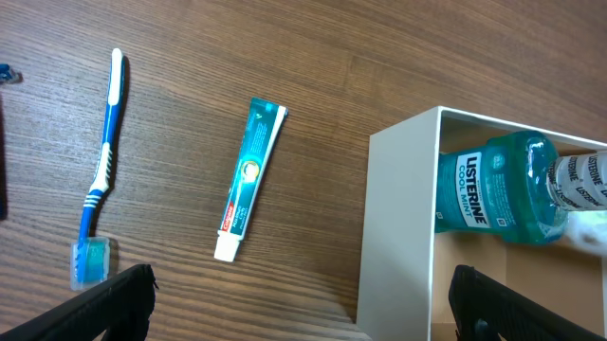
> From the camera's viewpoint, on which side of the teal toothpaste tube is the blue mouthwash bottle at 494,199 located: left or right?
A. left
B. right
B. right
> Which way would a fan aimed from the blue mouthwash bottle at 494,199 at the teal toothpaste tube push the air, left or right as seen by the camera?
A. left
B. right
A. left
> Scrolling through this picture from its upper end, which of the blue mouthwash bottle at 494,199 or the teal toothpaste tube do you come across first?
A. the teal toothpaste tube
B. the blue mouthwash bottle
A. the teal toothpaste tube
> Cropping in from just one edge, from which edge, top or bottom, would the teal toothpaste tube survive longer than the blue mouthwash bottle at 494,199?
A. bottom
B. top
A. bottom
